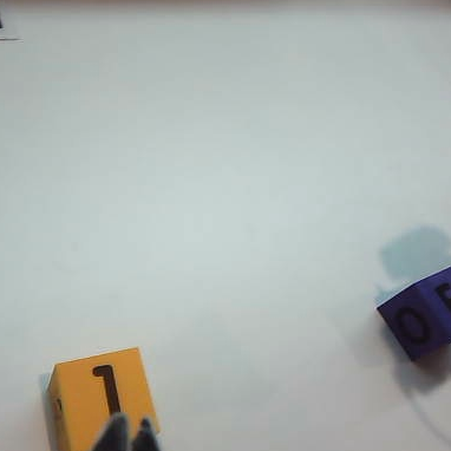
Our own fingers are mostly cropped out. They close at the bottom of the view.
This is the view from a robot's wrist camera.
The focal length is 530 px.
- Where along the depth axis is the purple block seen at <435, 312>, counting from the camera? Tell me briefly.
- Roughly 0.415 m.
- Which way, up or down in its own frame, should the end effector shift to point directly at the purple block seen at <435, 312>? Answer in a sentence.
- The gripper should go down.
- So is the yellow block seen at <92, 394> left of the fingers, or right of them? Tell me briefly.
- Left.
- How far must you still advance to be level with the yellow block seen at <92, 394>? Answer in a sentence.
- It's 0.157 m.
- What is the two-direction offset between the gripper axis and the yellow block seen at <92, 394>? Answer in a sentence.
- Go 0.045 m left and 0.156 m down.
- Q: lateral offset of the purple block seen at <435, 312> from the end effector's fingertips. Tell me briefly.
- Looks like 0.199 m right.
